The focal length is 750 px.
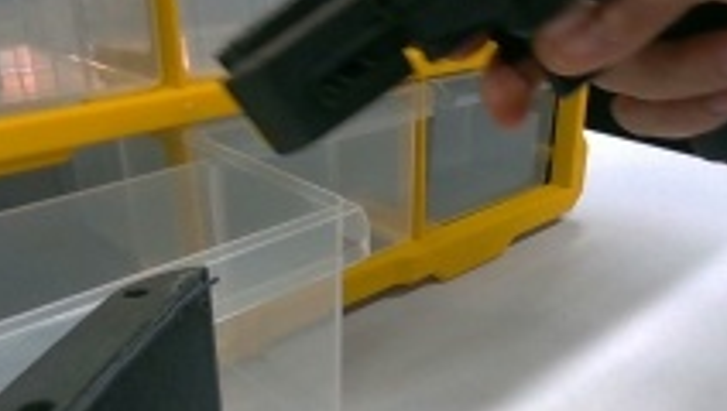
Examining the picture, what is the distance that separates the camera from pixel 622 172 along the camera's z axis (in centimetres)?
56.3

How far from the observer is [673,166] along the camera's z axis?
1.893 feet

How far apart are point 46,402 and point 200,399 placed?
2.6 cm

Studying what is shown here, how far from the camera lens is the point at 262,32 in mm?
193

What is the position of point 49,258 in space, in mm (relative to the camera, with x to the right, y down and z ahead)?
(-93, 16, 232)

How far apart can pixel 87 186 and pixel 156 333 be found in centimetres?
19.5

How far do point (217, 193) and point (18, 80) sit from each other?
69mm

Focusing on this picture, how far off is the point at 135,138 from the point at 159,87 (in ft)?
0.07

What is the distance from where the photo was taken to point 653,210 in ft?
1.60

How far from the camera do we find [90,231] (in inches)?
9.39

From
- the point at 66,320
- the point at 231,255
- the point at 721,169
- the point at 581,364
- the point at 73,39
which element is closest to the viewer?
the point at 66,320

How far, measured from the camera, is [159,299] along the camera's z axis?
9.3 cm

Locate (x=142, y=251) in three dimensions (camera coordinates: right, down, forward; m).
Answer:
(-0.072, 0.016, 0.254)

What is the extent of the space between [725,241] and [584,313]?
0.14 metres

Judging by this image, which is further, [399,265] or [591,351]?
[399,265]

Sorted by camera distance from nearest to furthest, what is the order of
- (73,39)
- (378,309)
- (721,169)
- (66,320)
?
(66,320), (73,39), (378,309), (721,169)

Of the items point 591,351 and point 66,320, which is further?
point 591,351

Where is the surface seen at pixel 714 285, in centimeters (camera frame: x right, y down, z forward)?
(19.2, 4.4, 38.7)

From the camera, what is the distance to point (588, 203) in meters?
0.50

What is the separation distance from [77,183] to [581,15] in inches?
6.89

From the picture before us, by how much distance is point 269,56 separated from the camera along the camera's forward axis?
17.4 cm

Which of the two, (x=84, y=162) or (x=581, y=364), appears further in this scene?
(x=581, y=364)

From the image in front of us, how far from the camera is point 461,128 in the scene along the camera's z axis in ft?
1.27
